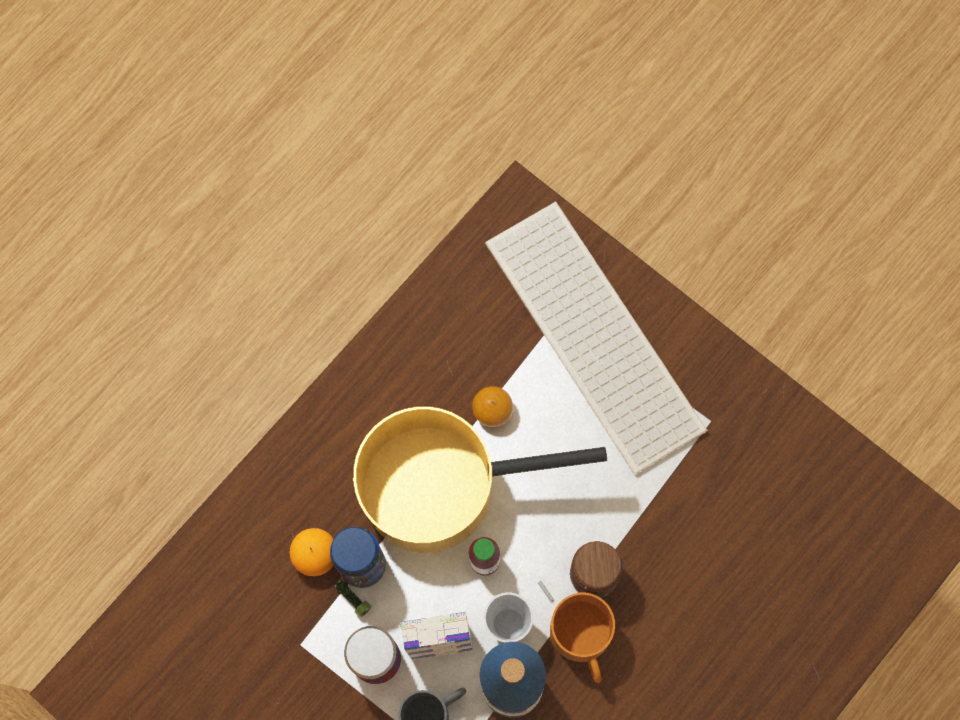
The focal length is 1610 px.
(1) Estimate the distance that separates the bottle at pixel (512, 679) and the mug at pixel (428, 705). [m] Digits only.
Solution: 0.33
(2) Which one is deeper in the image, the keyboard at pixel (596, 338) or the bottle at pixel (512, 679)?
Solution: keyboard
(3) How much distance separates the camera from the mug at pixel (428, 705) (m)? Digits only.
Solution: 2.35
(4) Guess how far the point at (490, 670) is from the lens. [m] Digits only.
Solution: 2.11
